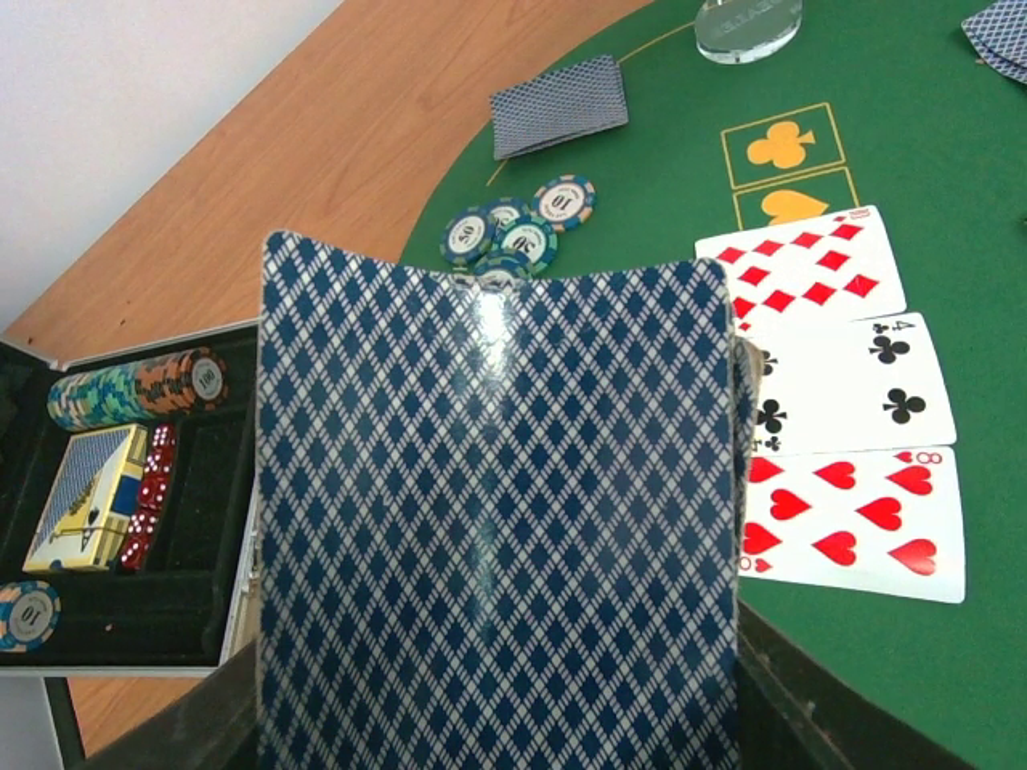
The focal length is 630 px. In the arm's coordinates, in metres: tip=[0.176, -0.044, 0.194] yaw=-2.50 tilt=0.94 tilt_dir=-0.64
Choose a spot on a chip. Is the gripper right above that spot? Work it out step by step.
Chip: pixel (565, 201)
Going straight down, the gripper lands at: (517, 616)
Error right in the image: about -0.039 m (measured parallel to the ground, though from here the point appears right of the landing spot)
Error up in the image: about 0.250 m
Image right, in the arm's axes = (cos(yaw), sin(yaw)) = (cos(-2.50), sin(-2.50)) = (-0.801, -0.598)
Image up, in the arm's axes = (-sin(yaw), cos(yaw)) = (0.598, -0.801)
Move = error right * image right + error up * image up = -0.039 * (-0.801, -0.598) + 0.250 * (0.598, -0.801) = (0.181, -0.177) m
Target = tip + move = (0.176, -0.044) + (0.181, -0.177) = (0.357, -0.221) m
Length of the move = sqrt(0.181^2 + (-0.177)^2) = 0.253 m
Lined up (within 0.02 m)? 0.253 >= 0.02, so no
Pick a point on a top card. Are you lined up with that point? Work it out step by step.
Top card: pixel (825, 268)
Going straight down, the gripper lands at: (517, 616)
Error right in the image: about 0.086 m
Error up in the image: about 0.168 m
Image right, in the arm's axes = (cos(yaw), sin(yaw)) = (cos(-2.50), sin(-2.50)) = (-0.801, -0.598)
Image up, in the arm's axes = (-sin(yaw), cos(yaw)) = (0.598, -0.801)
Move = error right * image right + error up * image up = 0.086 * (-0.801, -0.598) + 0.168 * (0.598, -0.801) = (0.032, -0.186) m
Target = tip + move = (0.176, -0.044) + (0.032, -0.186) = (0.208, -0.230) m
Length of the move = sqrt(0.032^2 + (-0.186)^2) = 0.189 m
Lined up (within 0.02 m)? 0.189 >= 0.02, so no
